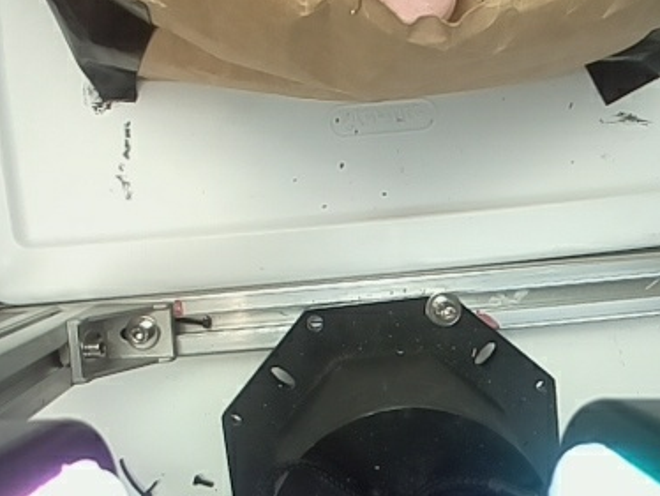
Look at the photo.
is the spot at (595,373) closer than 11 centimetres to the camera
No.
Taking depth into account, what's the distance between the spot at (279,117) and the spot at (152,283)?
9.3 centimetres.
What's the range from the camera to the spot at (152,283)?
25.7 centimetres.
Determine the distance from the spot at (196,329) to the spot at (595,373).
18.0 centimetres.
